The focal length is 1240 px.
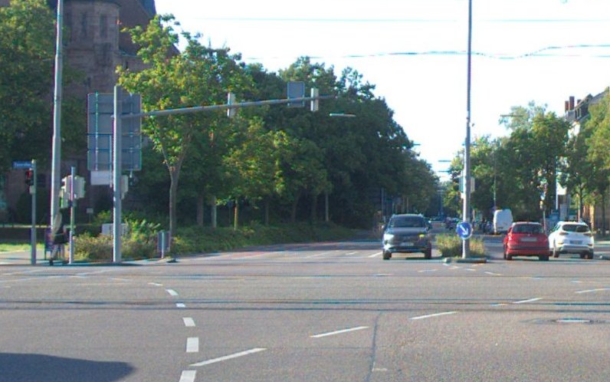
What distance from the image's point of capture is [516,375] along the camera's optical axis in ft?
35.5

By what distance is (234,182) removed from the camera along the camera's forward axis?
3092 inches

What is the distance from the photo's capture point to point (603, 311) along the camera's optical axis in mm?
18300

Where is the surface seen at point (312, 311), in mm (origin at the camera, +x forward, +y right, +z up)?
(18597, 114, -1717)

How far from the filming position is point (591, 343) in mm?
13243

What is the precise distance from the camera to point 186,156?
71673 millimetres

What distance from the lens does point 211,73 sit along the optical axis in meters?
69.3

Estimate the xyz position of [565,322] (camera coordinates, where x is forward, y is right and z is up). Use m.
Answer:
(15.92, 3.39, -1.65)

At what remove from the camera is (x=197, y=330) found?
51.2 feet

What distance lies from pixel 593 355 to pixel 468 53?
34.2 m

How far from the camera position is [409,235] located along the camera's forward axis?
49.2 m

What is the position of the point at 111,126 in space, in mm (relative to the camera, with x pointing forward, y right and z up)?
(48742, -7290, 2333)

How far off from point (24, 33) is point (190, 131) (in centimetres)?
1713

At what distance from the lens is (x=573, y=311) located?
18.3 metres
